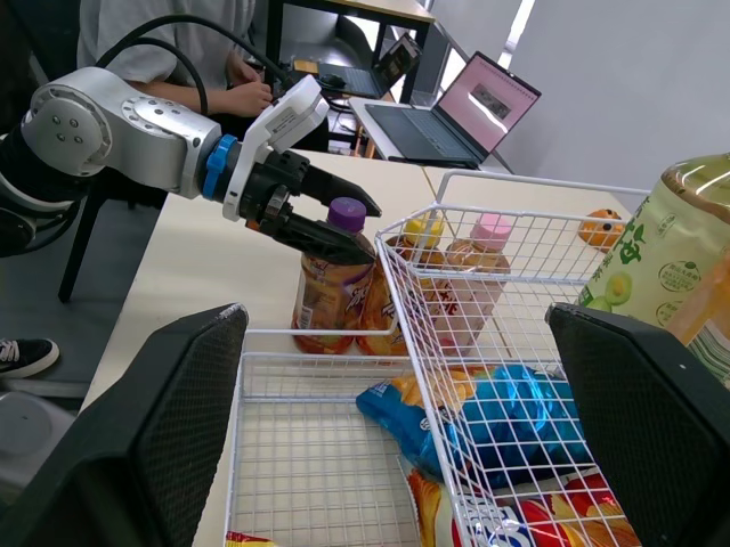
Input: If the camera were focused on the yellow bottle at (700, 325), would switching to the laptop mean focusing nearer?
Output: no
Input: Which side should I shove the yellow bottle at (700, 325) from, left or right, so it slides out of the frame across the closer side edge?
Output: left
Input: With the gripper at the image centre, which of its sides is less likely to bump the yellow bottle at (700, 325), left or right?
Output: left
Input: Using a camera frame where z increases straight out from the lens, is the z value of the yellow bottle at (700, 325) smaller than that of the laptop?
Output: yes
